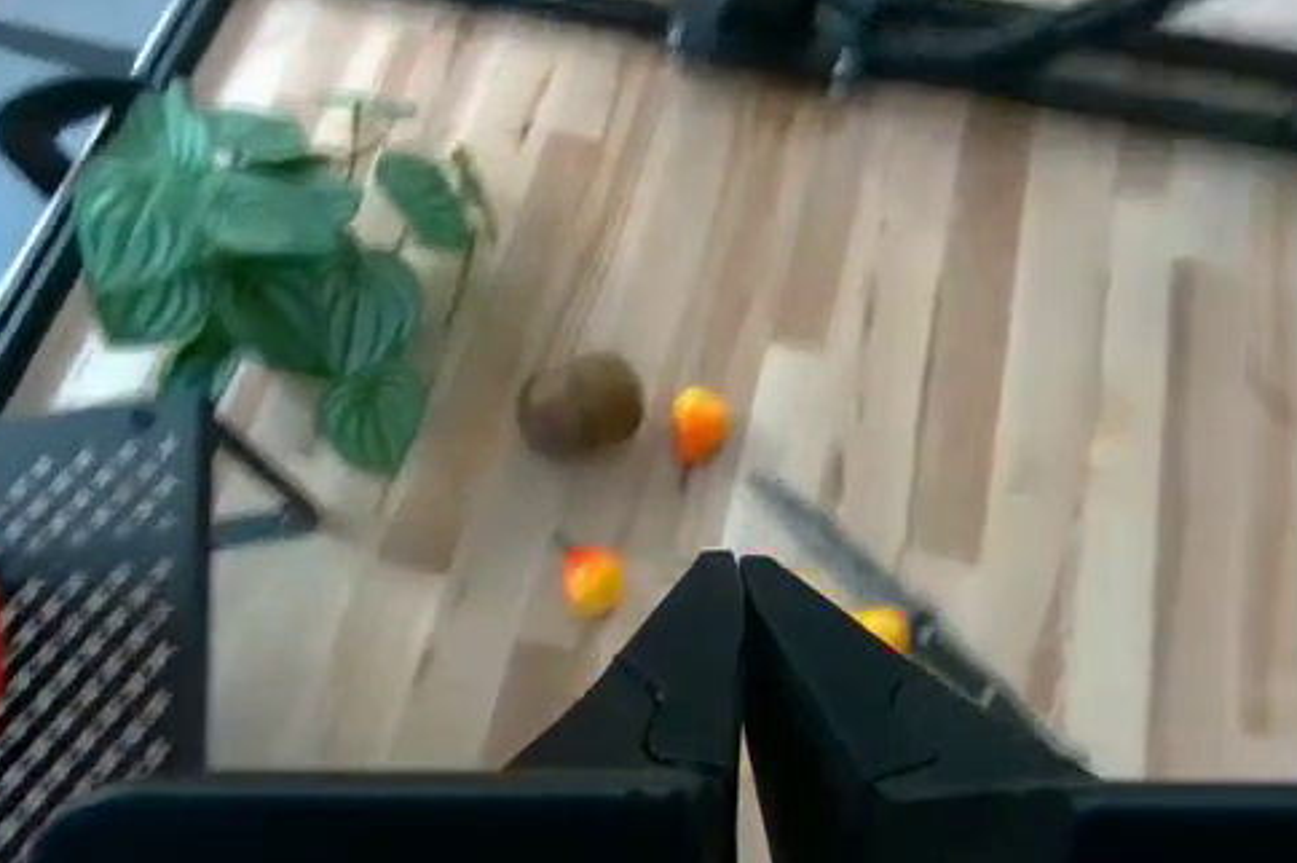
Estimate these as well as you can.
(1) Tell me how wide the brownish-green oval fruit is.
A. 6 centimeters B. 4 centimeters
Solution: A
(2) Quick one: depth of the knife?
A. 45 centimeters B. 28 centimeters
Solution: A
